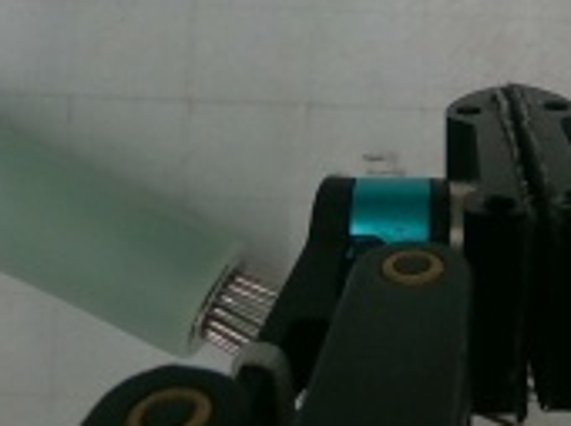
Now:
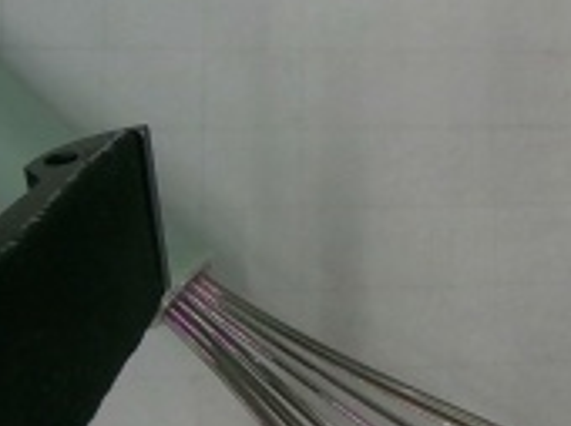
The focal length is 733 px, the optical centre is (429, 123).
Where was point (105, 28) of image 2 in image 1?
out of view
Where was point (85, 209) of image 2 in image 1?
on the gripper
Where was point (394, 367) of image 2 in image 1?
out of view
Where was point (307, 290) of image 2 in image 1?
out of view
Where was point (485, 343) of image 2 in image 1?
out of view
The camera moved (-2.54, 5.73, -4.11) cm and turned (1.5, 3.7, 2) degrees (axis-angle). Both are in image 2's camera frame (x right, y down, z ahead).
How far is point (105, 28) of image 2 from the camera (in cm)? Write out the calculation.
Match in image 1: out of view, so can't triangulate
Depth ~ 17.4 cm
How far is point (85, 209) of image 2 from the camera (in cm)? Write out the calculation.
Match in image 1: it moves with the camera, so can't triangulate
Depth ~ 7.9 cm
